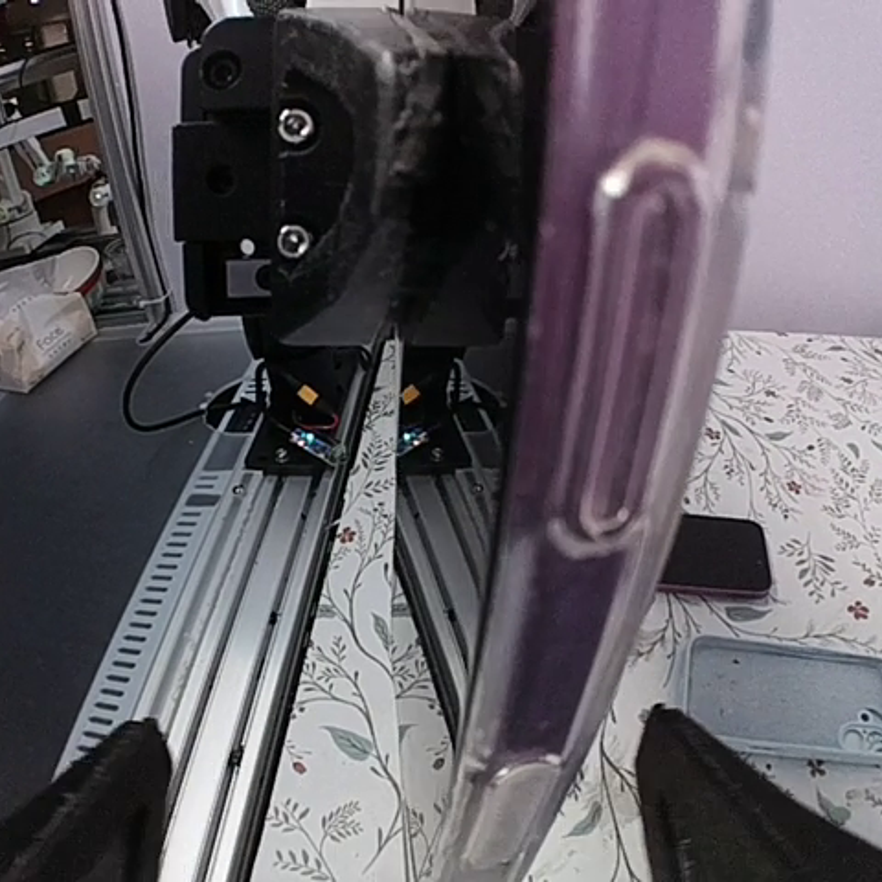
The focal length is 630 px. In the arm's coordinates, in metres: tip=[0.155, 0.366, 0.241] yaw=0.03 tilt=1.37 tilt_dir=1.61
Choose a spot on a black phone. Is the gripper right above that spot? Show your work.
Black phone: at (717, 552)
Spot straight below the gripper: below the image
Error right in the image ≈ 0.207 m
Error up in the image ≈ 0.220 m
Image right, in the arm's axes = (cos(yaw), sin(yaw)) = (cos(0.03), sin(0.03)) = (1.000, 0.030)
Image up, in the arm's axes = (-sin(yaw), cos(yaw)) = (-0.030, 1.000)
Move = error right * image right + error up * image up = 0.207 * (1.000, 0.030) + 0.220 * (-0.030, 1.000) = (0.200, 0.226) m
Target = tip + move = (0.155, 0.366) + (0.200, 0.226) = (0.355, 0.592) m
Length of the move = sqrt(0.200^2 + 0.226^2) = 0.302 m
Lined up (within 0.02 m)? 0.302 >= 0.02, so no
